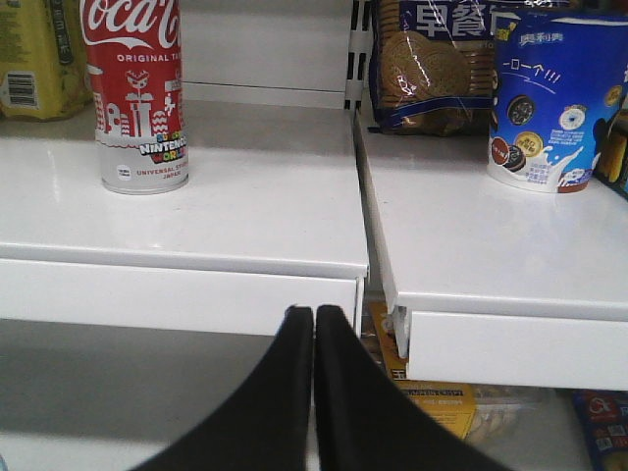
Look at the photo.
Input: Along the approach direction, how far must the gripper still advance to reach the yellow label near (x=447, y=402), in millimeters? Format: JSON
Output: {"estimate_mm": 229}
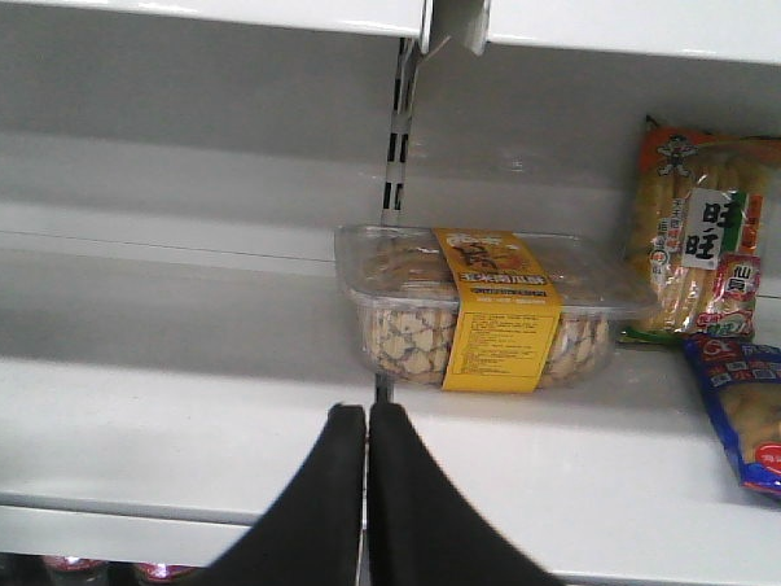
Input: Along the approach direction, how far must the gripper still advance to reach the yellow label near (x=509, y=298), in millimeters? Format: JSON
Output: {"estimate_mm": 304}
